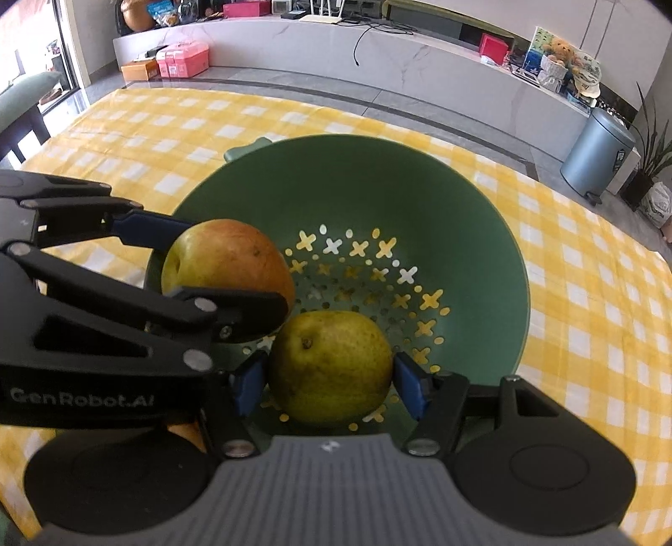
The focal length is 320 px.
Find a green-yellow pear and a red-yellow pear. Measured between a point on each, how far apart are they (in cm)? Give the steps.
Green-yellow pear: pixel (329, 369), depth ≈ 11.9 cm
Red-yellow pear: pixel (226, 260), depth ≈ 12.3 cm
Difference in the image plane ≈ 6.0 cm
Depth difference = 12.3 − 11.9 = 0.4 cm
Distance = √(difference in the image plane² + depth difference²) = √(6.0² + 0.4²) = 6.0 cm
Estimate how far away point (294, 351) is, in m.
0.124
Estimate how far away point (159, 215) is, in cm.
13.6
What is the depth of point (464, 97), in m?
1.201
